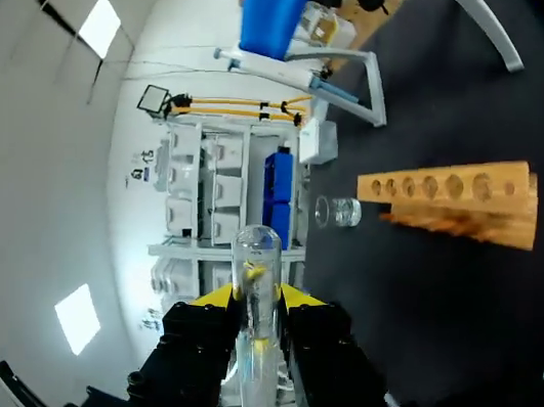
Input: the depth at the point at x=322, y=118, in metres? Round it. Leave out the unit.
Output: 0.53
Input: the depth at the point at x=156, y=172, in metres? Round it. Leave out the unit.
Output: 2.18
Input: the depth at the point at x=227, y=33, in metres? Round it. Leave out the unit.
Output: 2.19
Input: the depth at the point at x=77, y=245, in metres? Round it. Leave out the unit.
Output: 1.49
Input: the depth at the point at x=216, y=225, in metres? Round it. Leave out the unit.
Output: 1.75
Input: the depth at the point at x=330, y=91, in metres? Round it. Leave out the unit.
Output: 0.28
